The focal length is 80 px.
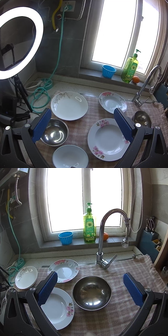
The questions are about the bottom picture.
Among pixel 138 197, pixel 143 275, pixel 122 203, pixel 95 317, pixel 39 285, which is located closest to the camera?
pixel 39 285

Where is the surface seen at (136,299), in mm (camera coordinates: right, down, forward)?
(58, 56, 64)

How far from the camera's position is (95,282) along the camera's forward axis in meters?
0.307

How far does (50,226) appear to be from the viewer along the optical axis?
0.616 meters

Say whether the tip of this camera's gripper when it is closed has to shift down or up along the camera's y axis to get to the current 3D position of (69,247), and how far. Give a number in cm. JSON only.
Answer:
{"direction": "up", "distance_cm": 6.4}

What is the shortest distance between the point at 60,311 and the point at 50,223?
2.051ft

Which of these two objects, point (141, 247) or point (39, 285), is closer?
point (39, 285)

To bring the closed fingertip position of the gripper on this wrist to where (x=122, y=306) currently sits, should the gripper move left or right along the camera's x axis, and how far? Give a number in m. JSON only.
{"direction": "right", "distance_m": 0.148}

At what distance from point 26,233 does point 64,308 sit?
0.568 meters

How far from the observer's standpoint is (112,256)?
0.571m

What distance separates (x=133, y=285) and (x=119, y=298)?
11.17 inches

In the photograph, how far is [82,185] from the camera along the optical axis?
1.451ft

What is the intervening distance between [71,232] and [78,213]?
0.167m

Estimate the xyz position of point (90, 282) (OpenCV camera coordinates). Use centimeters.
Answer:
(2.4, 12.4, 31.1)

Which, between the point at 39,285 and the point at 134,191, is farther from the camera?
the point at 134,191

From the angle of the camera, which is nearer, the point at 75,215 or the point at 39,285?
the point at 39,285

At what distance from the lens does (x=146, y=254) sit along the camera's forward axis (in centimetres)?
45.2

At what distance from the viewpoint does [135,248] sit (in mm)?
562

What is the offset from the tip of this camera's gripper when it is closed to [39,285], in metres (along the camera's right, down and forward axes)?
(-0.063, 0.007, -0.054)

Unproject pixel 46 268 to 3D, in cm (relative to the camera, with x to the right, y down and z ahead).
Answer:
(-24.4, 10.9, 46.5)

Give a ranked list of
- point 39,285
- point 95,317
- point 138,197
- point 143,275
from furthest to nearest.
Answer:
point 138,197, point 143,275, point 95,317, point 39,285

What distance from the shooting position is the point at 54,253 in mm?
590

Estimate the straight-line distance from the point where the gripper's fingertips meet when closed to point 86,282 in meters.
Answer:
0.202

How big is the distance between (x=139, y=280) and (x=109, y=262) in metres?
0.206

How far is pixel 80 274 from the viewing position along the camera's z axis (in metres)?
0.421

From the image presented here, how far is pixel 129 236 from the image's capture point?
642 millimetres

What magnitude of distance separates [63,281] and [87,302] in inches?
6.22
